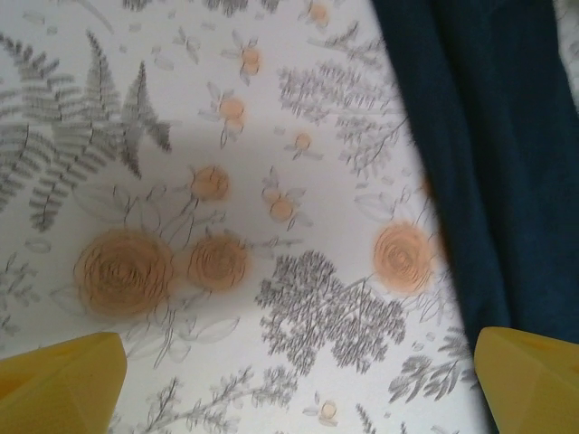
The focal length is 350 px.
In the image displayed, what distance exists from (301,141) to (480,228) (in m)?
0.123

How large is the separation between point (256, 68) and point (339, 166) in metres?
0.074

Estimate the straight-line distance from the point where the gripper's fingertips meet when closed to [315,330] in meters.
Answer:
0.088

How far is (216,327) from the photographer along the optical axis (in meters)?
0.163

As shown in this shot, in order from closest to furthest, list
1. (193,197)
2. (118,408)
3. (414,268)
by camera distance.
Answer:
(118,408) < (193,197) < (414,268)

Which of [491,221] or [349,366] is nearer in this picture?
[349,366]

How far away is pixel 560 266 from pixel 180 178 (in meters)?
0.247

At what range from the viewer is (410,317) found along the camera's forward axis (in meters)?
0.197

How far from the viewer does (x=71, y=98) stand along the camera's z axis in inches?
6.45

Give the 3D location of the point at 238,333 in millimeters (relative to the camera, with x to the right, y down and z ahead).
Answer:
(-26, 54, 166)

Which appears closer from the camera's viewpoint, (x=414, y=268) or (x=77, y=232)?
(x=77, y=232)

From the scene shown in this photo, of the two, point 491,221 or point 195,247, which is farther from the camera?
point 491,221

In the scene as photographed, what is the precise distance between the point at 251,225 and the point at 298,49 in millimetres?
114

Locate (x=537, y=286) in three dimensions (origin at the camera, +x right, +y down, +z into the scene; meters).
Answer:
(0.156, 0.044, 0.222)

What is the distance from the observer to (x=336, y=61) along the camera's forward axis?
220 mm

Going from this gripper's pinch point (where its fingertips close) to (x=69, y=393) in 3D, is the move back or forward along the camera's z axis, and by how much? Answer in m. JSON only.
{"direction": "back", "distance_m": 0.021}

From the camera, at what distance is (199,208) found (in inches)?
6.78

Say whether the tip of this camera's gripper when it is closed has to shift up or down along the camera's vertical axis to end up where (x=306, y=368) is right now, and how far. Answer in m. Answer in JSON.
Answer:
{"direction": "down", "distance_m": 0.040}

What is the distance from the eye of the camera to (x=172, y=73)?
0.183 meters

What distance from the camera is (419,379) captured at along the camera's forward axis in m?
0.191

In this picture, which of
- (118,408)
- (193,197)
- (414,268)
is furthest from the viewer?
(414,268)

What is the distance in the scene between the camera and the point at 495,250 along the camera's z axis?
217mm

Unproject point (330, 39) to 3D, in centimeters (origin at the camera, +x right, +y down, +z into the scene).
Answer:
(2.4, -11.3, 22.3)

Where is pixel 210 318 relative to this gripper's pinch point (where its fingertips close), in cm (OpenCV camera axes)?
(-4.0, 1.2, 6.9)

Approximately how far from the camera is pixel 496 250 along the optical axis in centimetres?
21.7

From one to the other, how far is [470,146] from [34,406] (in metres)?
0.245

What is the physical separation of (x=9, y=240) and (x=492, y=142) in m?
0.263
